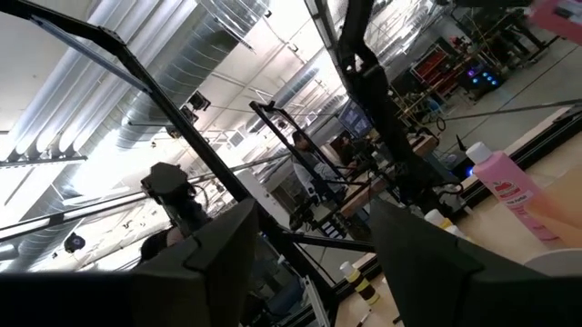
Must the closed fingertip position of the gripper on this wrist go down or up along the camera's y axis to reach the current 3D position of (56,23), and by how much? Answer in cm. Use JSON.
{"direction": "up", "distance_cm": 37.9}

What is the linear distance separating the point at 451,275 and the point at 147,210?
5171mm

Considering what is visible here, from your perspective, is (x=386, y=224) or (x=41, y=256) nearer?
(x=386, y=224)

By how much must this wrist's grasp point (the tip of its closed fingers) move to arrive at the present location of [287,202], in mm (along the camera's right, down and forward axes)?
(-42, 656, 4842)

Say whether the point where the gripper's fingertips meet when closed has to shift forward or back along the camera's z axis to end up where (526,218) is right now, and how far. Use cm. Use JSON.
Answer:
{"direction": "forward", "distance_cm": 32.0}

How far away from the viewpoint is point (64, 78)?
1951mm

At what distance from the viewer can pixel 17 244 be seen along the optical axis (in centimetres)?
302.8

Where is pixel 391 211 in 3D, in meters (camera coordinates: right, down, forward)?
(0.032, 0.015, 0.092)

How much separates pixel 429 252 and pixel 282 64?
16.285ft

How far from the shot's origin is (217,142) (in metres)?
5.017

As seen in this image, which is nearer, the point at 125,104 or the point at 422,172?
the point at 422,172

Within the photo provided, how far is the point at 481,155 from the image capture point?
439mm

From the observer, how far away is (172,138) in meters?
3.939

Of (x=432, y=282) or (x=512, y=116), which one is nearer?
(x=432, y=282)

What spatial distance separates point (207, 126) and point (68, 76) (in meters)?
2.745

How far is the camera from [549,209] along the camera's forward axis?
16.14 inches

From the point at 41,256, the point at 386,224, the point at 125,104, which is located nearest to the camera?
the point at 386,224

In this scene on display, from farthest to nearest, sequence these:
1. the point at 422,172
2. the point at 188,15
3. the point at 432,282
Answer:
the point at 188,15 → the point at 422,172 → the point at 432,282

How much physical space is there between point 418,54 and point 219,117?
344.3 centimetres

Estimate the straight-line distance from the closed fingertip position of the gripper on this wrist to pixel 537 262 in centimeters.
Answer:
23.6

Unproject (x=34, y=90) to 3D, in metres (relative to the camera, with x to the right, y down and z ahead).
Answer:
(-2.028, -0.566, 2.324)

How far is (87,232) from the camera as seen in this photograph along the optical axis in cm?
406.8

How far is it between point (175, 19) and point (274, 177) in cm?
321.4

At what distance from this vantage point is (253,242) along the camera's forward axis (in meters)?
0.098

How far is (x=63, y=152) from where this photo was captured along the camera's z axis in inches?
96.90

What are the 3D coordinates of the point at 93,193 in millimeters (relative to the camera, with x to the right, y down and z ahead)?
(-2211, 363, 3300)

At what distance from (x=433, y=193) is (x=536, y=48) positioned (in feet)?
18.350
